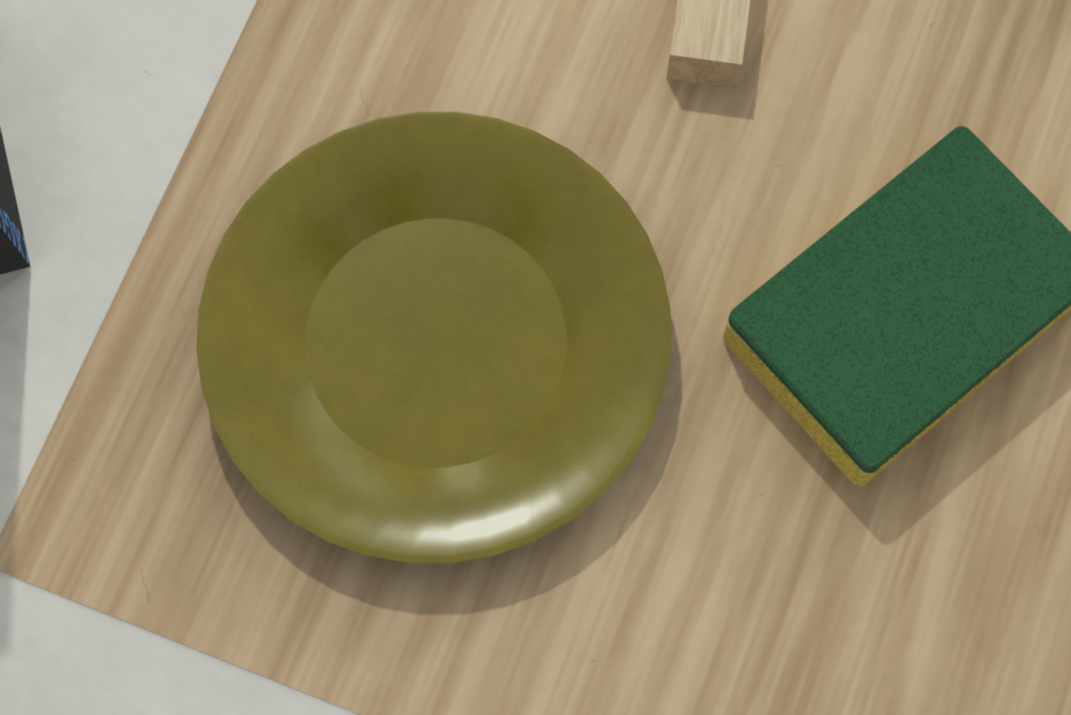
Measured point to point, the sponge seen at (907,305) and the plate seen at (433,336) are 0.158 m apart.
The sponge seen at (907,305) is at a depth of 0.614 m.
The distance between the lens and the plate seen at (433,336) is 0.633 m.
